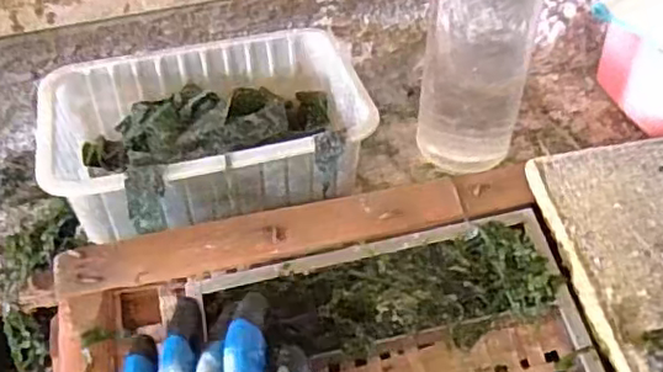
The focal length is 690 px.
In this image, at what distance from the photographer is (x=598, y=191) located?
494 mm

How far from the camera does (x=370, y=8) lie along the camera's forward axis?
66.0 centimetres

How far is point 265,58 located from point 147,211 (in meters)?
0.208

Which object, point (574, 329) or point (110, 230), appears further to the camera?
point (110, 230)

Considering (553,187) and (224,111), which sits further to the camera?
(224,111)

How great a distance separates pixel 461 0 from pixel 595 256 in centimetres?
21.1

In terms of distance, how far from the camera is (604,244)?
47.1cm

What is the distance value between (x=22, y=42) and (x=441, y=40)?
1.150 feet

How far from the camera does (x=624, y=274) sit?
457 mm

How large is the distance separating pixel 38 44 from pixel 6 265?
18.9 cm

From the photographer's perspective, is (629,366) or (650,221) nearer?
(629,366)

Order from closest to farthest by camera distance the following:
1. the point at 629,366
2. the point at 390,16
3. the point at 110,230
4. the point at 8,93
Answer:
the point at 629,366
the point at 110,230
the point at 8,93
the point at 390,16

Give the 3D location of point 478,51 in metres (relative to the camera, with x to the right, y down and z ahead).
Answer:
(0.116, -0.106, 0.545)

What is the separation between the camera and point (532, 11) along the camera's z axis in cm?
53.4

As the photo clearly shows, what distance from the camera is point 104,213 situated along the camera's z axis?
52.9cm

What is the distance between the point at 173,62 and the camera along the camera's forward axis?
0.621 metres

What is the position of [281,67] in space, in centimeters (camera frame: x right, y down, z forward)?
(-4.7, -11.2, 65.0)

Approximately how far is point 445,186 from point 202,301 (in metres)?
0.199

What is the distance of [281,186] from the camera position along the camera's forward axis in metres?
0.558

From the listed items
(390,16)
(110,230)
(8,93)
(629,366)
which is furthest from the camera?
(390,16)

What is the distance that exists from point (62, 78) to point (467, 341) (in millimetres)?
400

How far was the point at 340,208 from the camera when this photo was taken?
51.2cm

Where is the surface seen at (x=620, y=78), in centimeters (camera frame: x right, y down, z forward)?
(29.5, -11.0, 70.7)
